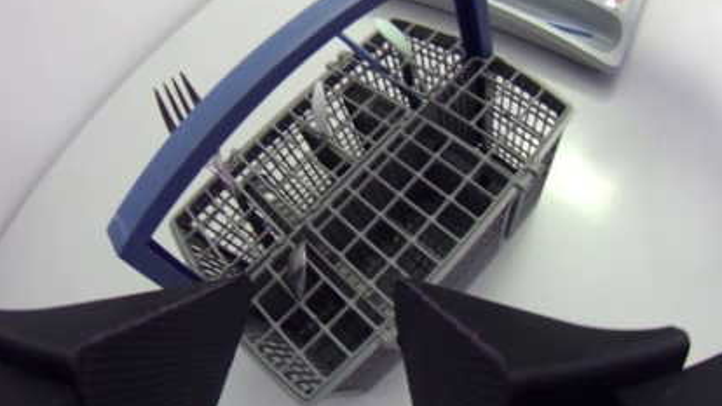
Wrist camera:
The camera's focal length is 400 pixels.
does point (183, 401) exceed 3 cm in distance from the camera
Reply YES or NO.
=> YES.
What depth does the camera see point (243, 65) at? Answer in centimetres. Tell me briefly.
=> Point (243, 65) sits about 12.9 cm away.
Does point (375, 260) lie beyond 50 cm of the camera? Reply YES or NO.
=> NO.
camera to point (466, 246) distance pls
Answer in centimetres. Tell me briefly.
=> About 18.2 cm from the camera.
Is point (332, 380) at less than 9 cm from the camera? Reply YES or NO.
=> NO.
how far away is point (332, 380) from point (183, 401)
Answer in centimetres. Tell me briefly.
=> Best guess: 11.0 cm.
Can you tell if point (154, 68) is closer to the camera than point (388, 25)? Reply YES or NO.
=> NO.
